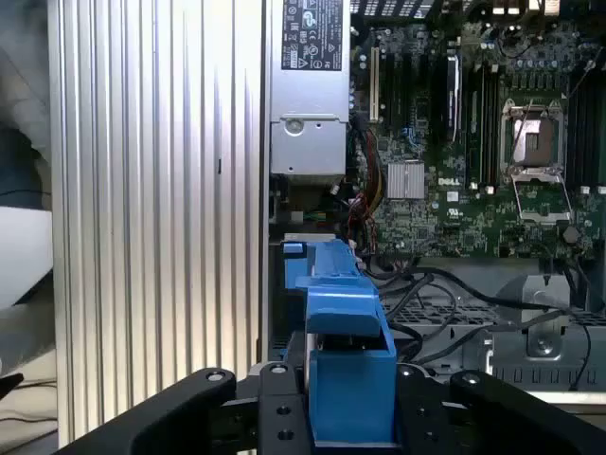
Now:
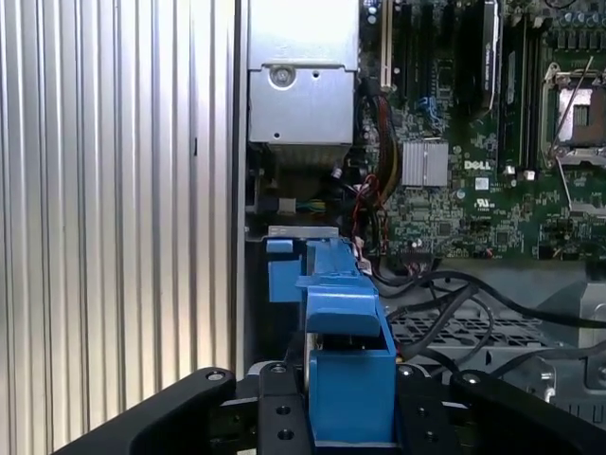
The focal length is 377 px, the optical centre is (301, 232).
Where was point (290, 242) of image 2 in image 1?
[300, 245]
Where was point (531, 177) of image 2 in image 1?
[491, 191]
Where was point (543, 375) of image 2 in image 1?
[485, 341]
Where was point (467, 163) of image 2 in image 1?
[440, 180]
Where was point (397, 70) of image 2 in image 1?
[383, 106]
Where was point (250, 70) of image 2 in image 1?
[272, 122]
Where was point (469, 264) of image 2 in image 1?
[442, 262]
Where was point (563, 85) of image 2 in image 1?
[517, 117]
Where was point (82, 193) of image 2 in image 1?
[127, 205]
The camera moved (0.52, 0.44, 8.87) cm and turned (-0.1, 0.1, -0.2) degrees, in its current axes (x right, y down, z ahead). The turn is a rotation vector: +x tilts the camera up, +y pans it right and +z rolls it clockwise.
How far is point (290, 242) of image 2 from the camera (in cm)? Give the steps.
Match in image 1: (300, 245)
Lens distortion: small
Corrected for the turn = (300, 245) rotated by (0.1, -0.1, 0.2) degrees = (299, 244)
Disparity in x = 299 - 290 = 9 px, too small to triangulate
Depth by eye ≈ 22.8 cm
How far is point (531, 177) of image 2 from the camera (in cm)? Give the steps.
Match in image 1: (491, 191)
Lens distortion: small
Corrected for the turn = (491, 191) rotated by (0.1, -0.1, 0.2) degrees = (490, 191)
Disparity in x = 490 - 531 = -41 px
Pixels from centre = 490 - 301 = 189 px
Depth = (focal length × move right - pixels from centre × move ahead) / disparity = (377 × 0.52 - 189 × 8.87) / (-41) = (196.04 - 1676.43) / (-41) = -1480.39 / (-41) = 36.1 cm
